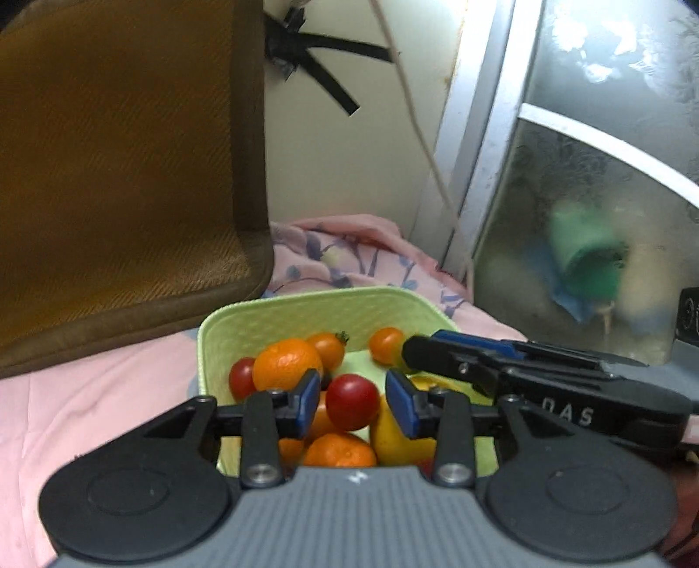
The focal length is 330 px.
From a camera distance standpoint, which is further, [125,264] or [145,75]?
[125,264]

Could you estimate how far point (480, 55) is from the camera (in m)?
0.334

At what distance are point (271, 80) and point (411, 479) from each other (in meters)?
0.343

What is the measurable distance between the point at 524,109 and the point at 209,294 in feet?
1.523

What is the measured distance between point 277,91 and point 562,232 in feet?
1.284

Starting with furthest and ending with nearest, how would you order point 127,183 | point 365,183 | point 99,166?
1. point 365,183
2. point 127,183
3. point 99,166

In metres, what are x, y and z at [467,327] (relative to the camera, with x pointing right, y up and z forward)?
(0.109, -0.028, 0.311)

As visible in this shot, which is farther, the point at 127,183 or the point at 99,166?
the point at 127,183

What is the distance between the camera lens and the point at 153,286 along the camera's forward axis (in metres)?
0.266

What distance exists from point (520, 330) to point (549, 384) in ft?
1.347

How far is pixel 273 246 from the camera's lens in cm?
34.3

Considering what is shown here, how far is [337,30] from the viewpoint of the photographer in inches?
10.44

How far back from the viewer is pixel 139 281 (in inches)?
10.35

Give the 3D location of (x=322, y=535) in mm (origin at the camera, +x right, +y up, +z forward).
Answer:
(-6, -39, 43)

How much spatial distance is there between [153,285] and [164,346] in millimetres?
72

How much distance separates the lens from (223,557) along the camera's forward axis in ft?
0.117

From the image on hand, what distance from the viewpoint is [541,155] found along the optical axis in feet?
1.197

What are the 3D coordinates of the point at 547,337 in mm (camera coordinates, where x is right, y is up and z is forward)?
(284, -57, 426)

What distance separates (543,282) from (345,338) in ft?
1.077

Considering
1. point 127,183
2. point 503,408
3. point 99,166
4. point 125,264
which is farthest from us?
point 125,264

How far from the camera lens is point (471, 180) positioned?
45.5cm

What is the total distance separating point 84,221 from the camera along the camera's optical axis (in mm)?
212
